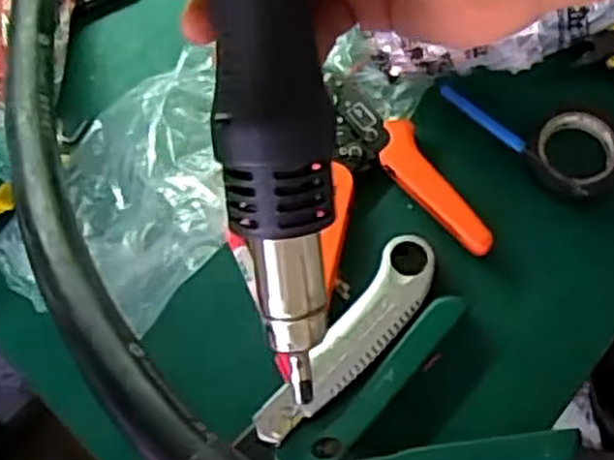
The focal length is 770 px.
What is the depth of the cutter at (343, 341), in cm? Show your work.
Edges: (429, 245), (272, 446)
Actual size across the view ~ 15.6 cm
Size in pixels = sqrt((429 - 272)**2 + (446 - 245)**2) = 255 px
Depth = focal length * actual size / size in pixels = 770 * 15.6 / 255 = 47.1 cm
